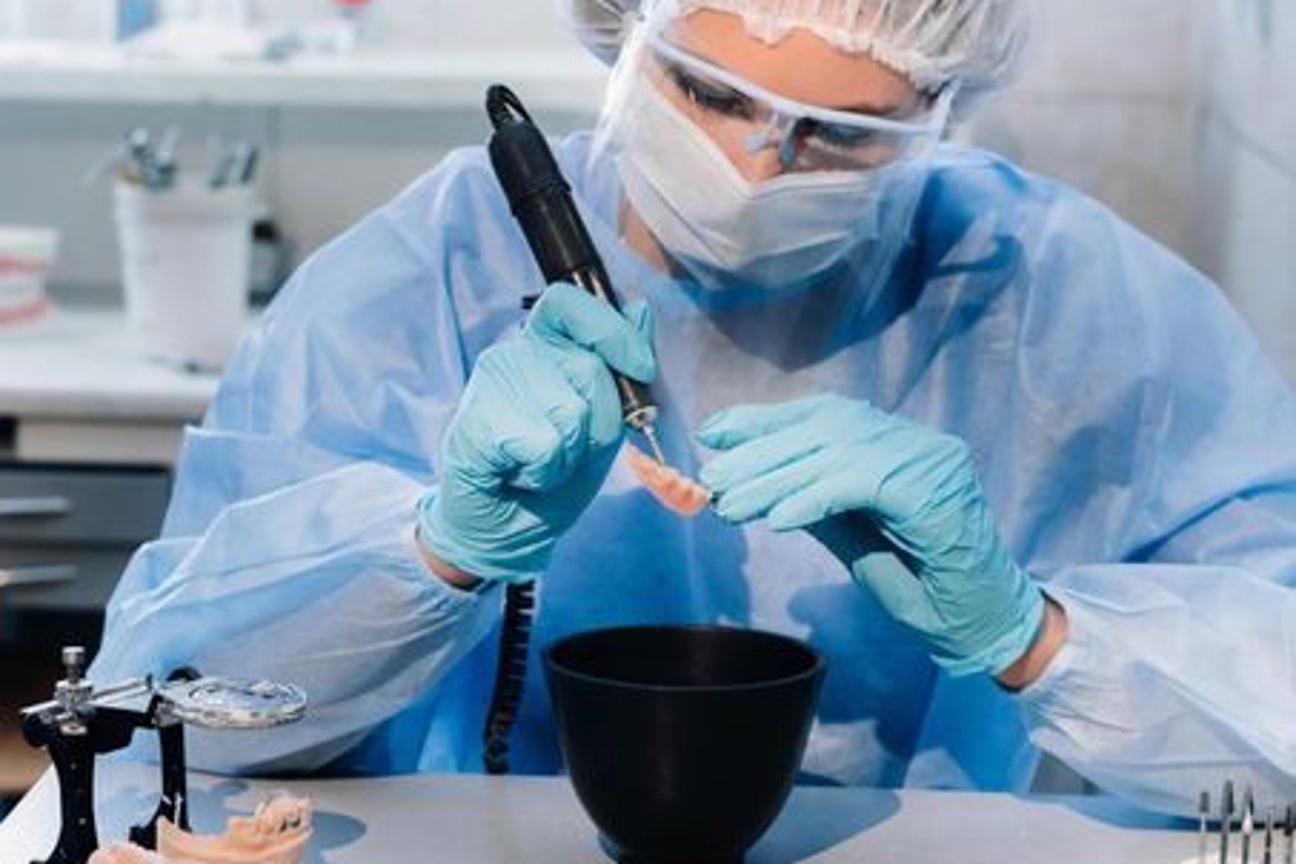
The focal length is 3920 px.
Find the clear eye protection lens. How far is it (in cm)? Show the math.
Position in the image: (793, 121)
Opposite edges: (650, 47), (922, 150)
Apparent span = sqrt((922 - 650)**2 + (150 - 47)**2) = 291 px
Physical span ~ 13.5 cm
Depth = focal length * physical span / apparent span = 3920 * 13.5 / 291 = 181.9 cm
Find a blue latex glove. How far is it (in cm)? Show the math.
Position in the image: (882, 519)
Opposite edges: (728, 410), (1037, 630)
Apparent span = sqrt((1037 - 728)**2 + (630 - 410)**2) = 379 px
Physical span ~ 16.5 cm
Depth = focal length * physical span / apparent span = 3920 * 16.5 / 379 = 170.7 cm
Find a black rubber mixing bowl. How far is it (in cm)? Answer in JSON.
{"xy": [682, 739], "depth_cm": 163.8}
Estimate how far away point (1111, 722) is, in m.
1.772
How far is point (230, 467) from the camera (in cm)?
187.4
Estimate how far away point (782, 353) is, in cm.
194.5
